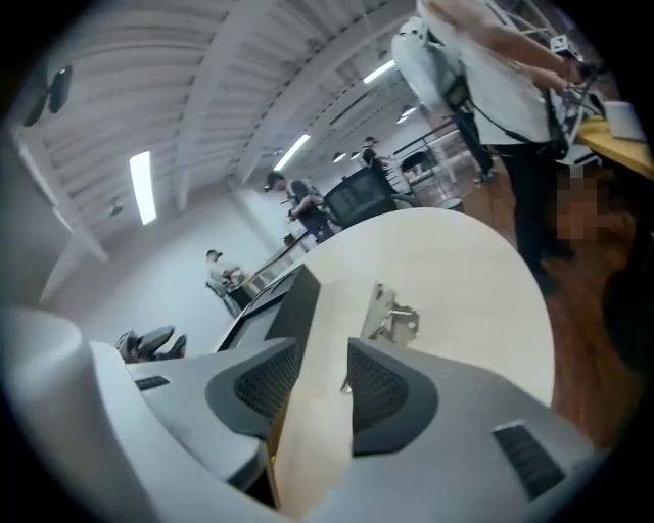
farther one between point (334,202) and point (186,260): Point (186,260)
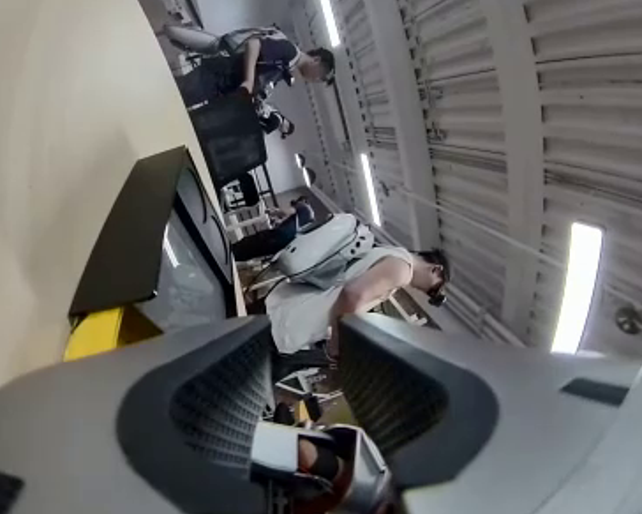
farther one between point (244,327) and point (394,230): Point (394,230)
